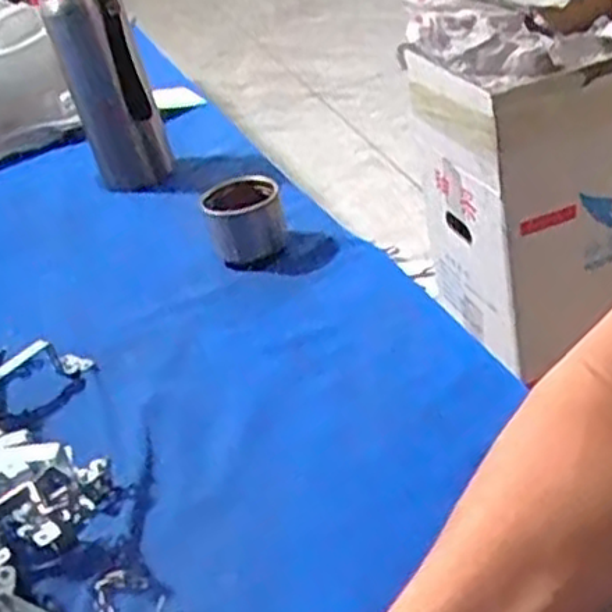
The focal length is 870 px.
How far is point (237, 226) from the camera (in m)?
0.683
